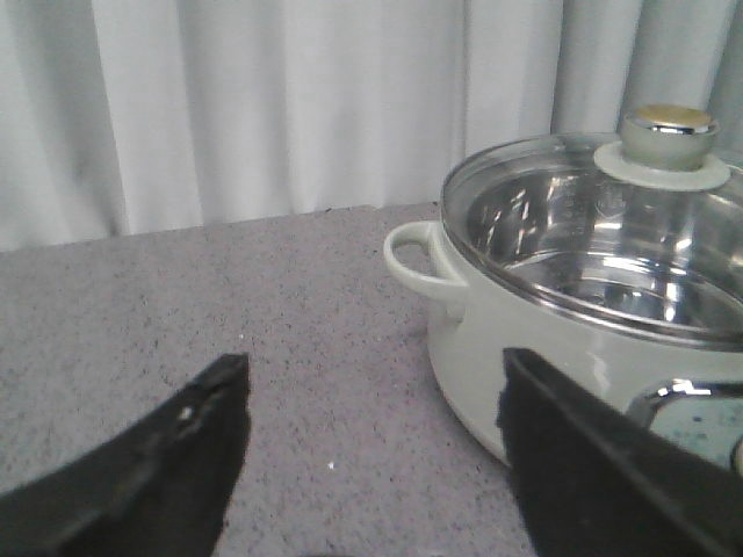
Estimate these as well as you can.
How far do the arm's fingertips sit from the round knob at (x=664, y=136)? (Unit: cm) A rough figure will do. 26 centimetres
